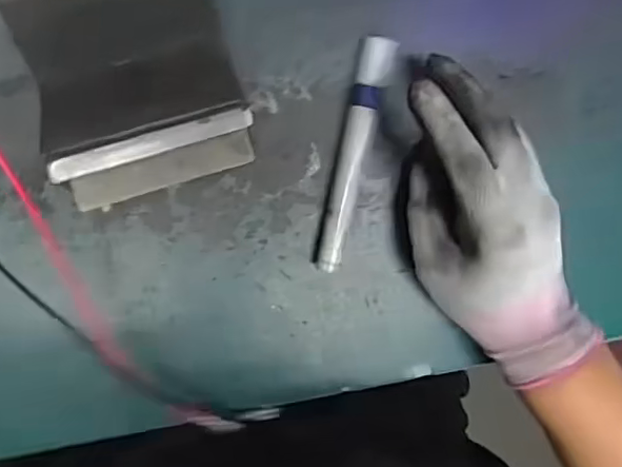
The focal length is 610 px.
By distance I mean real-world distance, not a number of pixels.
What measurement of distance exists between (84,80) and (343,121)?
158 millimetres

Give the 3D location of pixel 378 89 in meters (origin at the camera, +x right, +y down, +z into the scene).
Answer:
(0.040, -0.087, 0.370)

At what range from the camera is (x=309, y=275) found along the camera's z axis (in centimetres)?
39.4

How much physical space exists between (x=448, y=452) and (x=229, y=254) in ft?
0.805

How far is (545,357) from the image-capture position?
0.367 meters

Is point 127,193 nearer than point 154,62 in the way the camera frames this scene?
No

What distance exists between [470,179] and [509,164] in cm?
2.7

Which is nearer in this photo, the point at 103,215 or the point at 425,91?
the point at 425,91

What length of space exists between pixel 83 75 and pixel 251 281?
162 mm

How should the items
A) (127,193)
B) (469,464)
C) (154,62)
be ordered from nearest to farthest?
1. (154,62)
2. (127,193)
3. (469,464)

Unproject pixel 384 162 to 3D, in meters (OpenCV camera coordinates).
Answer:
(0.046, -0.045, 0.394)

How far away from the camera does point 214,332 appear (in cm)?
38.4

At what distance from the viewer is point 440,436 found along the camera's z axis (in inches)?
19.88

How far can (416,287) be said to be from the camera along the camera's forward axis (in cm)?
40.1

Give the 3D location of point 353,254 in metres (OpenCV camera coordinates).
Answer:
(0.026, 0.013, 0.397)

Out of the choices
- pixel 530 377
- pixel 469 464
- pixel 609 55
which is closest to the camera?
pixel 530 377

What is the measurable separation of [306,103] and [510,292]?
0.160 m

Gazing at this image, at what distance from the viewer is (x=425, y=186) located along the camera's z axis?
0.371 metres

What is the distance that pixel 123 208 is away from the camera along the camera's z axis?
362mm

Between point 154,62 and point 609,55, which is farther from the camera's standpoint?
point 609,55

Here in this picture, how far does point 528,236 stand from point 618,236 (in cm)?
40.8

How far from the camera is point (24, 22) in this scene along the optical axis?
0.271 m

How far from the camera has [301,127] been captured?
1.238 feet
